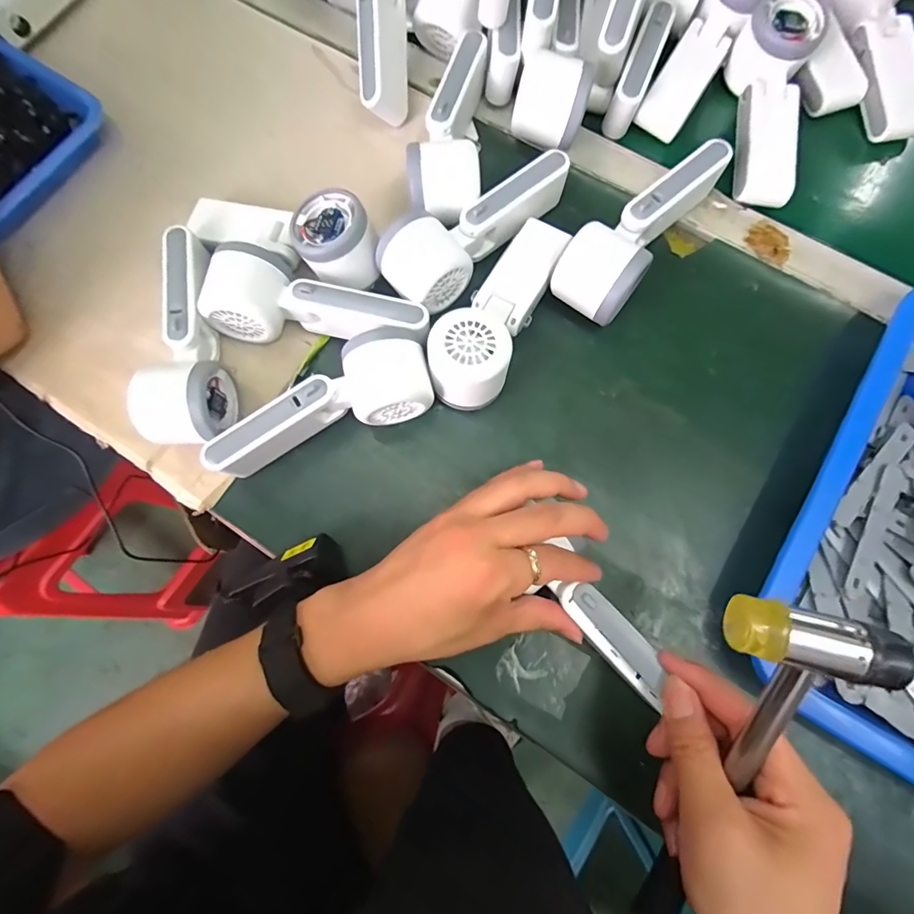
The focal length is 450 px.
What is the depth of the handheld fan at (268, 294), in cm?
34.3
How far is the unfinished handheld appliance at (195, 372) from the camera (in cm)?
33.8
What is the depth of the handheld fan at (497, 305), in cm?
33.5
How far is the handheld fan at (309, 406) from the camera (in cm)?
33.2
